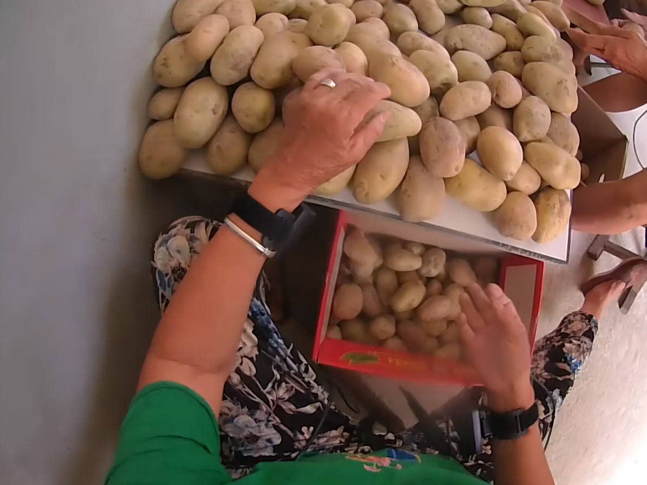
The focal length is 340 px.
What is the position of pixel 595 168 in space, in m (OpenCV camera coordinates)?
(0.730, -0.214, 0.673)

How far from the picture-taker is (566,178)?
0.327 meters

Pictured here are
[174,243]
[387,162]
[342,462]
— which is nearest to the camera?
[342,462]

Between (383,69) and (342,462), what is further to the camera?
(383,69)

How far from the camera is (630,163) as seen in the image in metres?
0.560

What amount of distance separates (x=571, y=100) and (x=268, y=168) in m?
0.399

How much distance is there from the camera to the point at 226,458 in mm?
336

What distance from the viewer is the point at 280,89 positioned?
346mm

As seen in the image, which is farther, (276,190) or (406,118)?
(406,118)

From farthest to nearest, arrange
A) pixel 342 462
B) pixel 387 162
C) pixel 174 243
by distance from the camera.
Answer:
pixel 387 162, pixel 174 243, pixel 342 462

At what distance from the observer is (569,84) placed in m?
0.324

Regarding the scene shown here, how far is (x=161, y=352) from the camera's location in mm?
254

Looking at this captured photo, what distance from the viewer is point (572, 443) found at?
0.658 meters

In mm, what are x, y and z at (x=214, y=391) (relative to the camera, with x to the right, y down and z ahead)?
(-105, 135, 275)

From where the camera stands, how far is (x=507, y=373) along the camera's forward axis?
0.297 metres

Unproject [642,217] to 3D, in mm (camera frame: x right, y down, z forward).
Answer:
(520, -48, 363)

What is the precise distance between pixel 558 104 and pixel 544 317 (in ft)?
2.175

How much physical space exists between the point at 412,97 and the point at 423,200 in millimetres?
114

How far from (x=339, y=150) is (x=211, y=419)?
25.1 centimetres

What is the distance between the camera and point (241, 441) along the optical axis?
32.2 centimetres

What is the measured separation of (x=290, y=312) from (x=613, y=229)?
68.6 centimetres

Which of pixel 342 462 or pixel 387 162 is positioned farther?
pixel 387 162

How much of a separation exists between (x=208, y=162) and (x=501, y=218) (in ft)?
1.161
